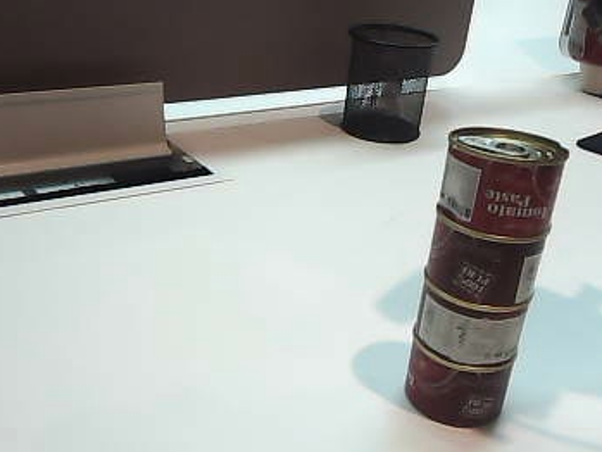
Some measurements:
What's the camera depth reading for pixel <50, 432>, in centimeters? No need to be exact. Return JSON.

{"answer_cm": 37}

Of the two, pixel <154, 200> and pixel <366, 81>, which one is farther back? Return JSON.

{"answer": "pixel <366, 81>"}

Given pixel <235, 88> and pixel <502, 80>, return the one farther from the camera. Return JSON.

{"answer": "pixel <502, 80>"}

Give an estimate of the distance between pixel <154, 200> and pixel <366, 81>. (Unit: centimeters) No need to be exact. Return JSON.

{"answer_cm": 27}

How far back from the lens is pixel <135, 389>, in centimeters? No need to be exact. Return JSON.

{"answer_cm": 40}

